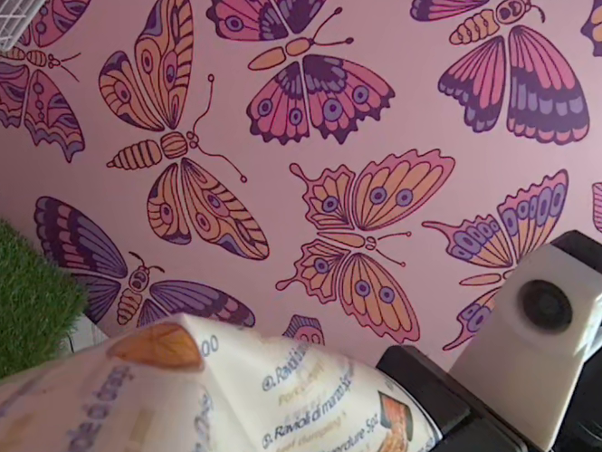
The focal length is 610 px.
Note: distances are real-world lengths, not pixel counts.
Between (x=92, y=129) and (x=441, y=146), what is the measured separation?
0.433 meters

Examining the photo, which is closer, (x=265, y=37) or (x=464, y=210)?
(x=265, y=37)

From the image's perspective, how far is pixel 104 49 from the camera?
730 millimetres

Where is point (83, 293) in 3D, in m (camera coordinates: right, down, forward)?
(-0.284, 0.082, 0.755)

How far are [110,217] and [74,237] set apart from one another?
0.196 feet

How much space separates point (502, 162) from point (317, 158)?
22.2cm

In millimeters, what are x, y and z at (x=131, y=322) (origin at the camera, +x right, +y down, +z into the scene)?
(-244, 127, 832)

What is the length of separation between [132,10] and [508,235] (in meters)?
0.527

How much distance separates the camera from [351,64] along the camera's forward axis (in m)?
0.737

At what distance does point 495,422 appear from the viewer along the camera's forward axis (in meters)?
0.276

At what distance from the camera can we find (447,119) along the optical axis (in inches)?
29.81

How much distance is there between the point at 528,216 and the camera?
2.597 ft

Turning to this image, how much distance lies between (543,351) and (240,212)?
55.8 centimetres

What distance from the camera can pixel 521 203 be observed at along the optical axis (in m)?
0.786

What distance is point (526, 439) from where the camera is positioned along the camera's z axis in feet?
0.947

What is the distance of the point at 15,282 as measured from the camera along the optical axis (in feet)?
2.197

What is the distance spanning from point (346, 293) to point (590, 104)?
1.159 feet

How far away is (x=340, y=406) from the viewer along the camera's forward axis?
19.7 centimetres

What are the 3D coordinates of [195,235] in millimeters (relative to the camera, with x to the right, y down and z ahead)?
(-145, 12, 796)
